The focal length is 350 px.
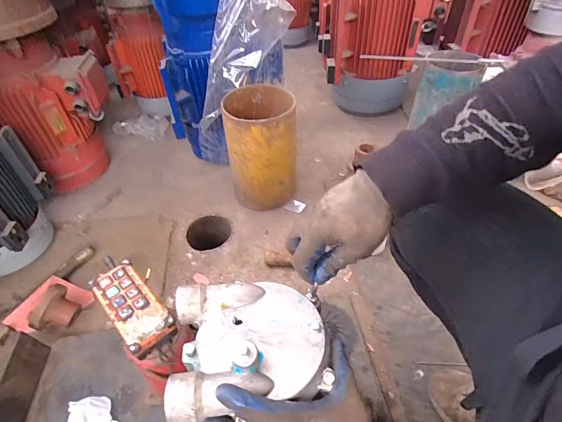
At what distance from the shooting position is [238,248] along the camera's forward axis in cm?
105.3

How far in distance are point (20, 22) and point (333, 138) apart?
41.10 inches

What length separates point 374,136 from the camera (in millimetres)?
1358

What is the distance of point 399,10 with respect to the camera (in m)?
1.261

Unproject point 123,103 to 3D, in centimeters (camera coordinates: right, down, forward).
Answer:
(-68.0, -46.5, 150.5)

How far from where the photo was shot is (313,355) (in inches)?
14.88

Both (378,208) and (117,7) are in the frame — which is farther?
(117,7)

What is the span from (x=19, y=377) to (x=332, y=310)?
0.733 m

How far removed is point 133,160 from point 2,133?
0.491 m

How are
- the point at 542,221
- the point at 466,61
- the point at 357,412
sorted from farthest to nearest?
the point at 466,61
the point at 542,221
the point at 357,412

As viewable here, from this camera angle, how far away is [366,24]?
1305mm

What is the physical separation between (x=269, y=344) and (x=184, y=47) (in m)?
0.968

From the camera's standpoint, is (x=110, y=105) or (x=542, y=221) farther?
(x=110, y=105)

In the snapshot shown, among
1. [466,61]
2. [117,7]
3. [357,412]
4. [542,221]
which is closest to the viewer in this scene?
[357,412]

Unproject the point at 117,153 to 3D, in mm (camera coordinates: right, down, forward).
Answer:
(-667, -235, 1417)

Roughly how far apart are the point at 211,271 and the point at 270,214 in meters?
0.273

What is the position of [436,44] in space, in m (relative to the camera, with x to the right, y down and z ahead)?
(0.691, -0.741, 1.553)

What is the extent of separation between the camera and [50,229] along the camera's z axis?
1071 mm

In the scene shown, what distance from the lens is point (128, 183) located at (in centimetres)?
132.7

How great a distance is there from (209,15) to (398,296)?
3.017 feet

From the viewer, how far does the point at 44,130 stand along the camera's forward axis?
1.102 m

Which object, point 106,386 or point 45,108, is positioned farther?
point 45,108

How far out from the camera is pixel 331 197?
1.324 feet
